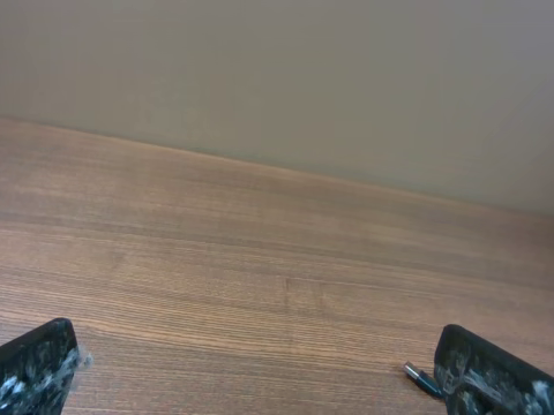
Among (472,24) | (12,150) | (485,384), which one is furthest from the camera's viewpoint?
(472,24)

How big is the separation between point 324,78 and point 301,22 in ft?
0.292

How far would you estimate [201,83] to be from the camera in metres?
0.574

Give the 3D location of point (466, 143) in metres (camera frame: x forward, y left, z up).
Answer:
(0.652, -0.325, 0.110)

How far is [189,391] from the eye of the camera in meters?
0.257

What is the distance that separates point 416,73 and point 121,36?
44.7cm

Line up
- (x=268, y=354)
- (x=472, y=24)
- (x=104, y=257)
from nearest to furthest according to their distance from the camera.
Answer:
(x=268, y=354) → (x=104, y=257) → (x=472, y=24)

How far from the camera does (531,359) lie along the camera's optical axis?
37.1 centimetres

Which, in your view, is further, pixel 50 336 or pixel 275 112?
pixel 275 112

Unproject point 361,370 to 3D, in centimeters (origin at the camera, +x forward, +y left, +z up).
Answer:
(31.0, -7.0, -13.5)

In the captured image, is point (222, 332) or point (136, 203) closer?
point (222, 332)

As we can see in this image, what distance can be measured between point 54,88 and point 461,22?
2.029ft

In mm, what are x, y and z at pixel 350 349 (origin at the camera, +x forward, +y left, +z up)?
(326, -63, -124)

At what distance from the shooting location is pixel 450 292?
1.432ft

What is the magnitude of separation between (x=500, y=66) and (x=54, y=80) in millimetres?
687

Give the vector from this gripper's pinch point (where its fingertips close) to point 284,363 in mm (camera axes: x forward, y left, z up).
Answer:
(203, -11, -91)

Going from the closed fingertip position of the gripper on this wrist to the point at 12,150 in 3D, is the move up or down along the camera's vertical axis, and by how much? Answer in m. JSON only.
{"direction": "up", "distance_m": 0.110}

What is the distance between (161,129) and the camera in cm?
60.4

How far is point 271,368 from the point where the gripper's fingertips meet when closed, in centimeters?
21.6

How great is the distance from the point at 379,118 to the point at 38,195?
503 millimetres

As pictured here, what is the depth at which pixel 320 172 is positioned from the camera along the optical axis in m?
0.655

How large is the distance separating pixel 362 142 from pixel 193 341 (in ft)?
1.509

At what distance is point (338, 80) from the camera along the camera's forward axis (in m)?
0.586

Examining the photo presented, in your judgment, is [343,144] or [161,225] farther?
[343,144]

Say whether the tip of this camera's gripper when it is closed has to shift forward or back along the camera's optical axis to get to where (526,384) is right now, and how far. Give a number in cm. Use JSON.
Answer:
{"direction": "back", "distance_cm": 2.8}

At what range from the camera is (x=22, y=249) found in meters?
0.334

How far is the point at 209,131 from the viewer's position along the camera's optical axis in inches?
24.11
